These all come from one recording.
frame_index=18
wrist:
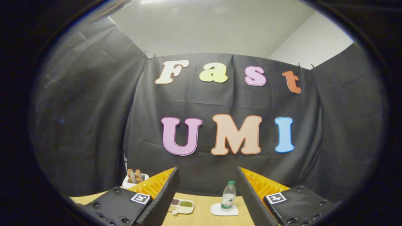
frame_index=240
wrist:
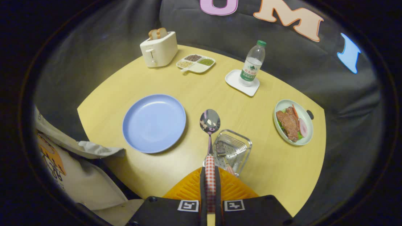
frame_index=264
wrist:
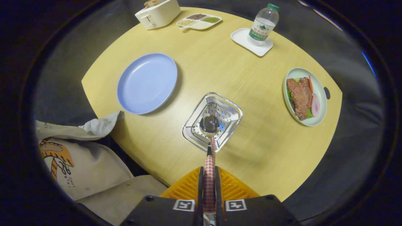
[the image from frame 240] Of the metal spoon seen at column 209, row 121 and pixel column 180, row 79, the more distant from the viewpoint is pixel column 180, row 79.
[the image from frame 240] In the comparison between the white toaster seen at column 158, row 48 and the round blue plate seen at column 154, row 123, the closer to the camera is the round blue plate.
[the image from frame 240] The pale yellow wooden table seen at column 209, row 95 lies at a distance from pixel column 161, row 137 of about 23.0 cm.
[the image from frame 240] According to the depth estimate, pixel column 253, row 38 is 46.5 cm from the camera.
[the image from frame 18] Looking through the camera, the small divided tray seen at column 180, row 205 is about 41.7 cm away.
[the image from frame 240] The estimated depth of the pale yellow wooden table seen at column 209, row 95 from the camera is 41.9 cm.
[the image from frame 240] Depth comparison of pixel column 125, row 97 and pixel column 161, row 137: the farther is pixel column 125, row 97.
